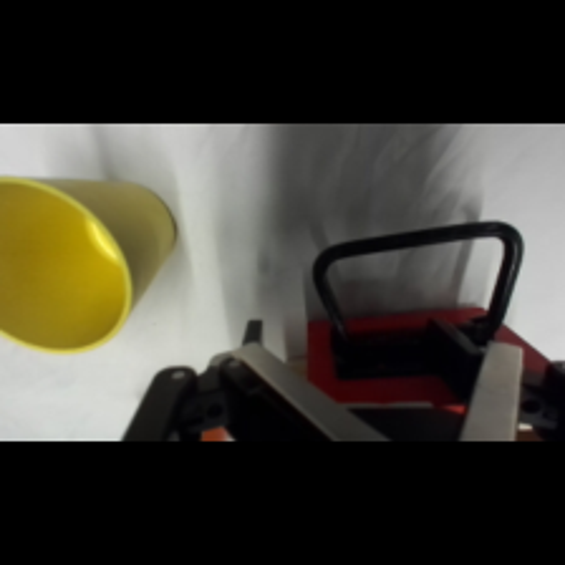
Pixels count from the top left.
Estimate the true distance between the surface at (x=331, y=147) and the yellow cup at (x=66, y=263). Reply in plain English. As the crow flies, the surface at (x=331, y=147) to the yellow cup at (x=66, y=263) is 6.8 inches.
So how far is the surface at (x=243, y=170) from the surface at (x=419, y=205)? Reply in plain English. The 3D distance between the surface at (x=243, y=170) and the surface at (x=419, y=205) comes to 4.4 inches.
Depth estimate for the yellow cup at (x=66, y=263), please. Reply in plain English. The yellow cup at (x=66, y=263) lies at roughly 7.2 inches from the camera.
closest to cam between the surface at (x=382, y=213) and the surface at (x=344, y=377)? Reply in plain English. Checking the surface at (x=382, y=213) against the surface at (x=344, y=377), the one with less depth is the surface at (x=344, y=377).
